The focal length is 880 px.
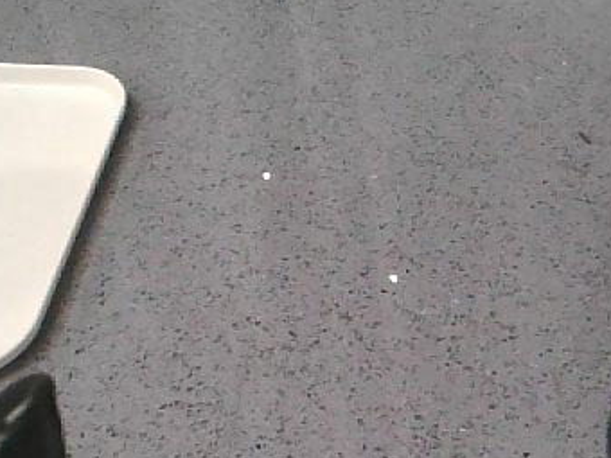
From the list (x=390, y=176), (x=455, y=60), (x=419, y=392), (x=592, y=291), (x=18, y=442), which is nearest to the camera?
(x=18, y=442)

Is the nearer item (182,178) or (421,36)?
(182,178)

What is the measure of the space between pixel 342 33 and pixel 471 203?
172 millimetres

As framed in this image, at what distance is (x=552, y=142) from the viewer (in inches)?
19.23

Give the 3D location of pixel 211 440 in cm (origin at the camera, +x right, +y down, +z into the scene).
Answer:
(-3.8, 8.6, 36.5)

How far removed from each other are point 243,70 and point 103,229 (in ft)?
0.488

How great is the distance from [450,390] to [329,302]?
0.070 meters

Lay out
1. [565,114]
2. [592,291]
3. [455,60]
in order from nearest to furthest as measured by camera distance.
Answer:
[592,291] < [565,114] < [455,60]

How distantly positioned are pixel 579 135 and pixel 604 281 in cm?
10.8

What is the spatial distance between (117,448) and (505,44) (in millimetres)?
347

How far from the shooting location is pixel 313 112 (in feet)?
1.683

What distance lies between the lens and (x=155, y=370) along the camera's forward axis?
15.33 inches

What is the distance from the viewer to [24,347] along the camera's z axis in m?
0.392

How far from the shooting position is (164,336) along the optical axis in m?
0.402

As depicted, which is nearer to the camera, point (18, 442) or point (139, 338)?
point (18, 442)

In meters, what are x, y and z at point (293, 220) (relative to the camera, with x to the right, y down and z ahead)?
(-0.006, -0.005, 0.452)

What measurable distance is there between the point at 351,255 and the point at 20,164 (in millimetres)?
190

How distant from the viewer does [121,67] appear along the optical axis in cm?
54.9

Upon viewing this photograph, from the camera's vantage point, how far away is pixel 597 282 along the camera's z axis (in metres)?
0.417

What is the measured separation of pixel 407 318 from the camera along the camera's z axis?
40.6 centimetres

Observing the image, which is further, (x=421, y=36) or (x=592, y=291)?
(x=421, y=36)

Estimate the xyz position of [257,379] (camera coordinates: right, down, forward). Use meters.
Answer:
(-0.020, 0.065, 0.385)

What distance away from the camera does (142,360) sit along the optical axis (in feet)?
1.293
